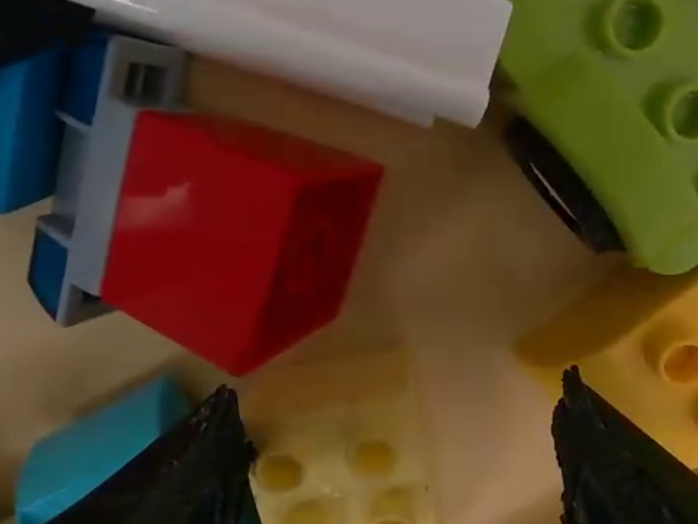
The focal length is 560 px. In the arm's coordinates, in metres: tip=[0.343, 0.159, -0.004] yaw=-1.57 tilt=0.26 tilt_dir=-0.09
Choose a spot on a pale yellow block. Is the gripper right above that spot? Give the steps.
Pale yellow block: at (334, 477)
Spot straight below the gripper: (391, 409)
Error right in the image ≈ -0.011 m
Error up in the image ≈ -0.012 m
Image right, in the arm's axes = (cos(yaw), sin(yaw)) = (cos(-1.57), sin(-1.57)) = (0.001, -1.000)
Image up, in the arm's axes = (-sin(yaw), cos(yaw)) = (1.000, 0.001)
Move = error right × image right + error up × image up = -0.011 × (0.001, -1.000) + (-0.012) × (1.000, 0.001) = (-0.012, 0.011) m
Goal = tip + move = (0.343, 0.159) + (-0.012, 0.011) = (0.331, 0.170) m
Length of the move = √((-0.012)² + 0.011²) = 0.016 m
Lined up (within 0.02 m)? 0.016 < 0.02, so yes
